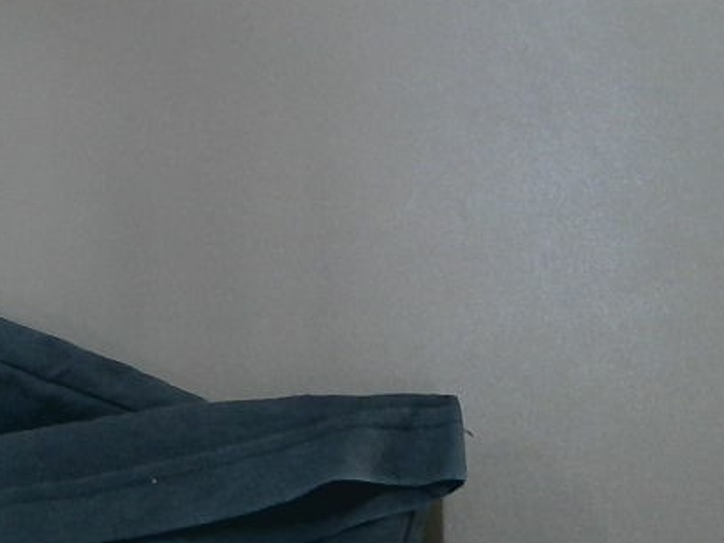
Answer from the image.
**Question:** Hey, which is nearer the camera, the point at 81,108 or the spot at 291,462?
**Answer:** The spot at 291,462.

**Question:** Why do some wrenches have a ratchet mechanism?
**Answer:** A ratchet lets you keep turning a fastener one way without lifting the wrench off and repositioning it after each swing.

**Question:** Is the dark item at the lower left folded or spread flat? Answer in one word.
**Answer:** Folded

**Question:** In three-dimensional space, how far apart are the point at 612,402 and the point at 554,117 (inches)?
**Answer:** 4.5 inches.

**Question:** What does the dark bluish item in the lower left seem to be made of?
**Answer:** It seems to be made of soft woven or knitted fabric.

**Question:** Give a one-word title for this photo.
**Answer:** Cloth

